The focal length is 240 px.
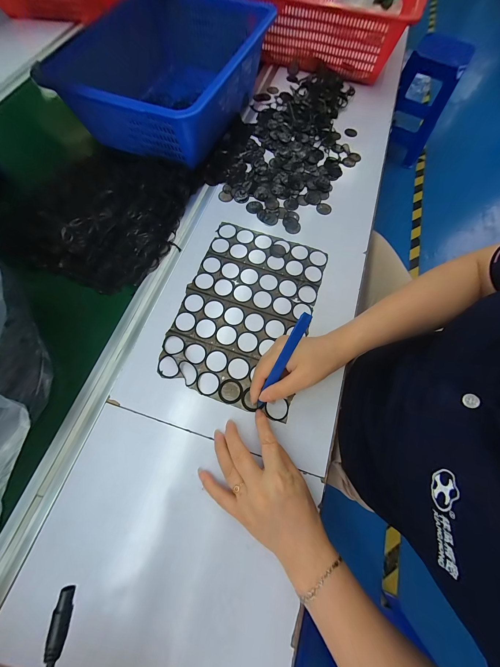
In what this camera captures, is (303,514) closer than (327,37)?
Yes

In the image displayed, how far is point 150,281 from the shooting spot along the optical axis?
0.38 metres

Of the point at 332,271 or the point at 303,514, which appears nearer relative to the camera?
the point at 303,514

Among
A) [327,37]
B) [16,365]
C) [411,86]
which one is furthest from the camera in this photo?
[411,86]

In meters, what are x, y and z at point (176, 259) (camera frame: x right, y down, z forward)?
(-0.123, -0.125, 0.396)

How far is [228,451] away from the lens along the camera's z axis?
0.28 metres

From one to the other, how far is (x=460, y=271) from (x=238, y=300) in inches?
11.38

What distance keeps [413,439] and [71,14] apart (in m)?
1.19

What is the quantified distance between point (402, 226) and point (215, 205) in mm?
1373

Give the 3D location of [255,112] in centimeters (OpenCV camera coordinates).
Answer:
(1.2, -49.1, 52.5)

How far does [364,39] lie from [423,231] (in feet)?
3.87

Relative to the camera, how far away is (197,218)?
0.43 meters

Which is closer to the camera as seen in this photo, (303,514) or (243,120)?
(303,514)

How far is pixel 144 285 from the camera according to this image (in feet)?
1.23

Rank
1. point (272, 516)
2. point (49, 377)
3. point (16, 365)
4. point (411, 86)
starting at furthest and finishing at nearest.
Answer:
point (411, 86) → point (49, 377) → point (16, 365) → point (272, 516)

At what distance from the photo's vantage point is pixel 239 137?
19.82 inches

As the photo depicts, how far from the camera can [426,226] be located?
1409 mm

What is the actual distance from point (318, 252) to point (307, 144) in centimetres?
27.6

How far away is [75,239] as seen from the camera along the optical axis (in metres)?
0.39

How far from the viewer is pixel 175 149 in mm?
418

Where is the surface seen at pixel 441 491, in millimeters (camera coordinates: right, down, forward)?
(142, 116, 175)

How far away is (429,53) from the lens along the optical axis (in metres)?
1.18

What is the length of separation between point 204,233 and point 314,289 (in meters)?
0.22
